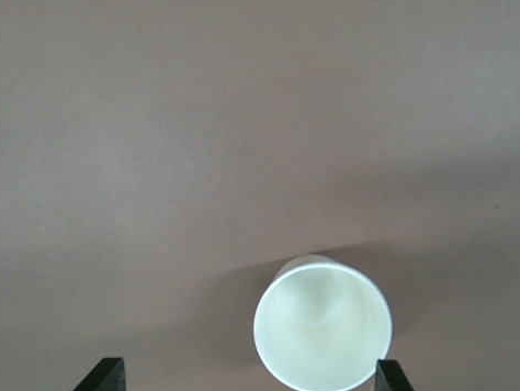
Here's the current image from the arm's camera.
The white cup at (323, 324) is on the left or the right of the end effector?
Right.
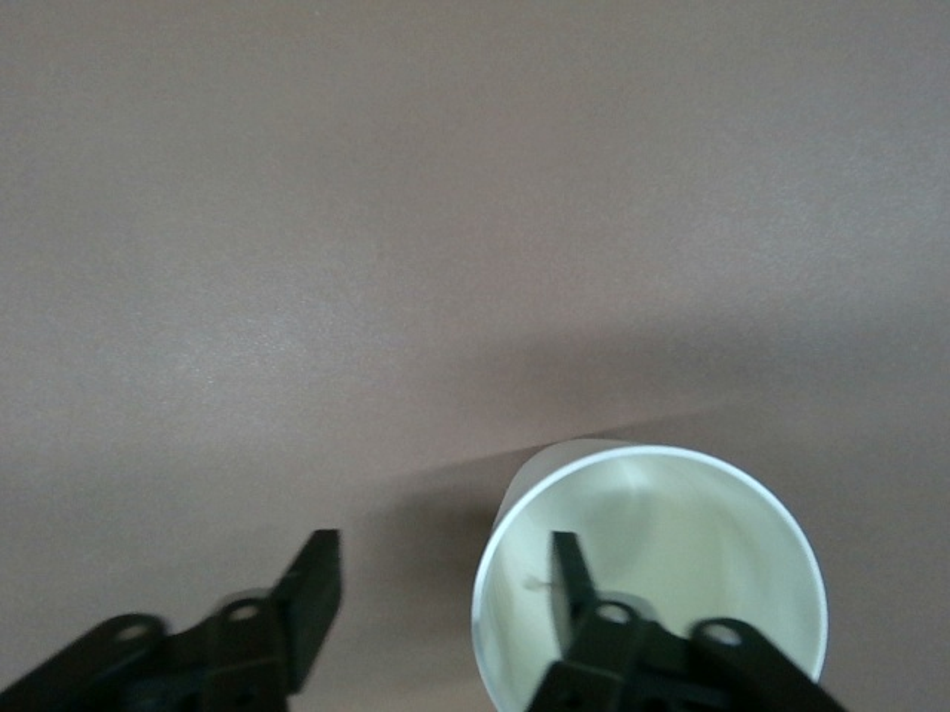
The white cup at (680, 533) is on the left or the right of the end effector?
Right.
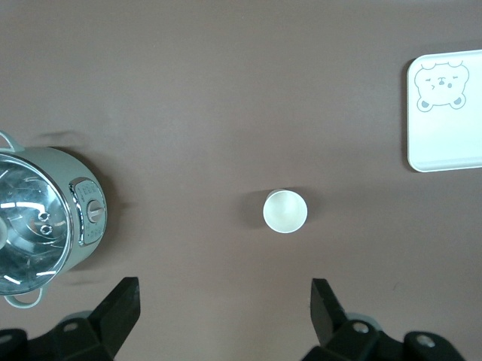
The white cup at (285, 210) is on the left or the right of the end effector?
Right.
